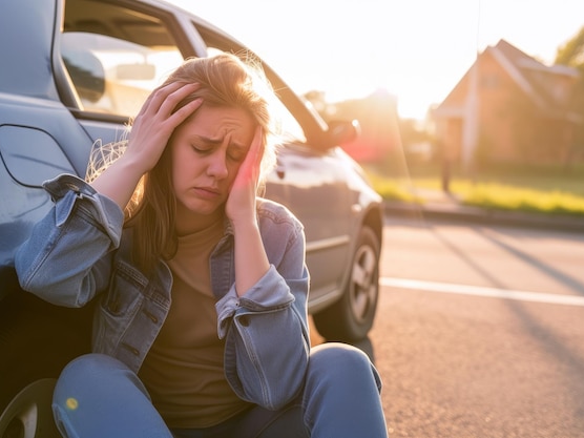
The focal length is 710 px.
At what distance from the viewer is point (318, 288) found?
360cm

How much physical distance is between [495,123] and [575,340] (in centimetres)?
3728

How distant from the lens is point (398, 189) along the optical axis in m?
15.3

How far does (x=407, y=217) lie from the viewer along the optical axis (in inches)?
514

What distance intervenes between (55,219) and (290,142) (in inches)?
74.1

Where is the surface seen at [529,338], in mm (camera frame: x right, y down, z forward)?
(1533, 772, 4581)

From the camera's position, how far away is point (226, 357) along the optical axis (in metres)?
1.86

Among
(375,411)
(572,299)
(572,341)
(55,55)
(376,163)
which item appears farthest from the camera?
(376,163)

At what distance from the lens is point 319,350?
6.31 ft

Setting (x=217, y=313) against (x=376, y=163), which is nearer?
(x=217, y=313)

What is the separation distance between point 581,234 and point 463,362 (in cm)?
832

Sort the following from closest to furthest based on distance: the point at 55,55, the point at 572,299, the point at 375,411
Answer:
the point at 375,411, the point at 55,55, the point at 572,299

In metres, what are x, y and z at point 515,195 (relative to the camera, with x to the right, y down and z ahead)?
(4.52, -0.47, 14.39)

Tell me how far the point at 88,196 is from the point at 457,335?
3.34 metres

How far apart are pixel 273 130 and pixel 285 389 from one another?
0.73 metres

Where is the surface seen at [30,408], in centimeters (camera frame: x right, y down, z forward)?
(-68, 49, 182)

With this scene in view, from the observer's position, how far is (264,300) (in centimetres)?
181

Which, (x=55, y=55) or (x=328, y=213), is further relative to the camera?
(x=328, y=213)

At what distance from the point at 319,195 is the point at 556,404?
4.98 ft

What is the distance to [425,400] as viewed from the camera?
337 cm

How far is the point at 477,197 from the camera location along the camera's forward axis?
14349 millimetres

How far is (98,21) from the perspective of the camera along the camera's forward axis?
2792mm

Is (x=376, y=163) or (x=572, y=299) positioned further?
(x=376, y=163)
